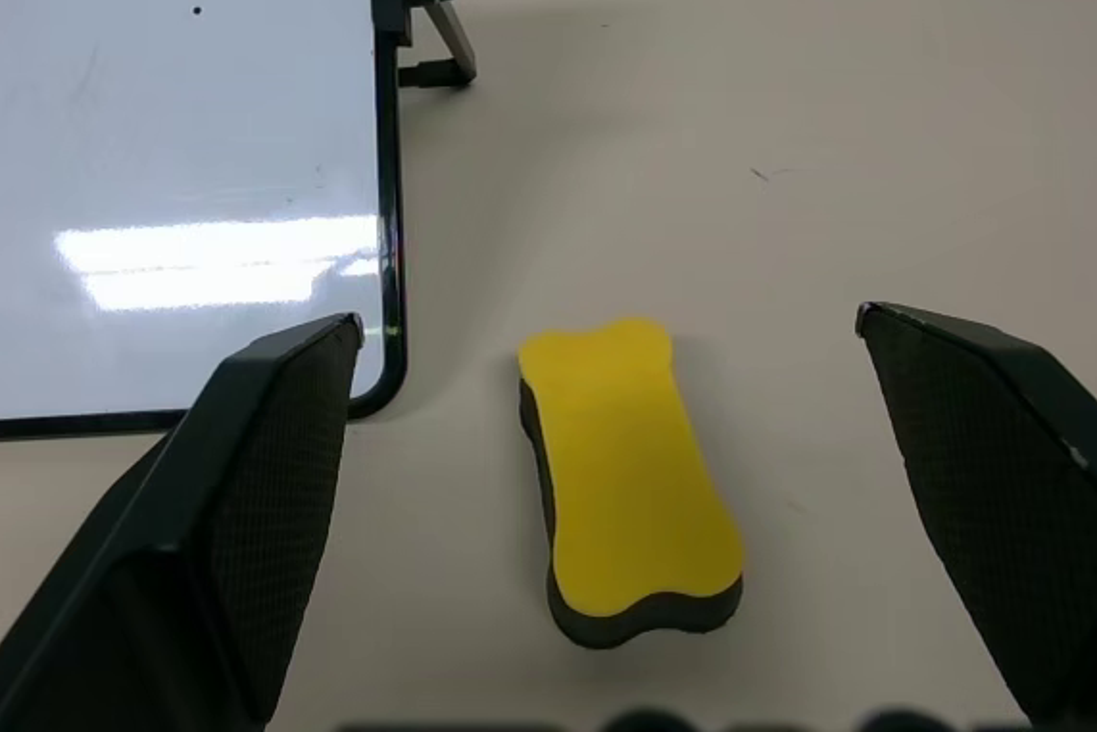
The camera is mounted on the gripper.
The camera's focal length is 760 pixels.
Question: Looking at the picture, what's the actual width of the eraser (cm)? Roughly is fine.
Answer: 3 centimeters.

Question: Work out how long the eraser is. [cm] Roughly is fine.
Answer: 7 centimeters.

